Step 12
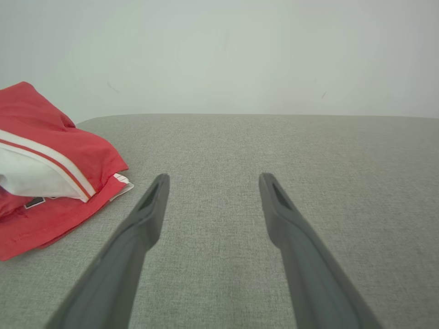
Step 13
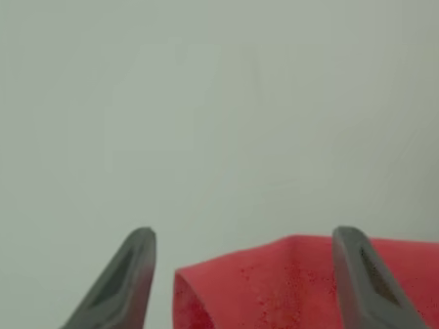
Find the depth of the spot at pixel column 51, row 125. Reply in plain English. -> Around 371 mm.
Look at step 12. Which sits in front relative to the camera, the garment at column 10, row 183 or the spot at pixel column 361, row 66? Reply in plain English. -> The garment at column 10, row 183 is nearer the lens.
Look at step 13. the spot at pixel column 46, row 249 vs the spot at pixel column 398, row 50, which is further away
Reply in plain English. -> Probably the spot at pixel column 46, row 249.
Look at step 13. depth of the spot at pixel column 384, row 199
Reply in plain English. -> Roughly 411 mm.
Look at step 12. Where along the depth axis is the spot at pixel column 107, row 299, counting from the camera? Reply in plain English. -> About 55 mm.
